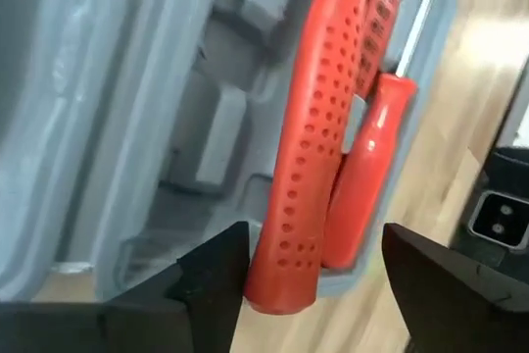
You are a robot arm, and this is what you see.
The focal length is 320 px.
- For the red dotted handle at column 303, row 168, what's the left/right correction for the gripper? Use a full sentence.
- The lateral offset of the red dotted handle at column 303, row 168 from the gripper fingertips is 0.5 cm to the left.
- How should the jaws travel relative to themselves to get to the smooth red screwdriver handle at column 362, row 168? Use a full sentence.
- The hand-frame displacement from the fingertips to the smooth red screwdriver handle at column 362, row 168 is 2.1 cm to the right, 1.5 cm up and 2.6 cm forward.
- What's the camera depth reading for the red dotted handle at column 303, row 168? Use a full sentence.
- The picture puts the red dotted handle at column 303, row 168 at a depth of 8.8 cm.
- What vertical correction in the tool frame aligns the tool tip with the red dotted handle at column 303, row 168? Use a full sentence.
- Looking through the wrist camera, the vertical separation between the gripper's forward line and the red dotted handle at column 303, row 168 is 2.8 cm up.
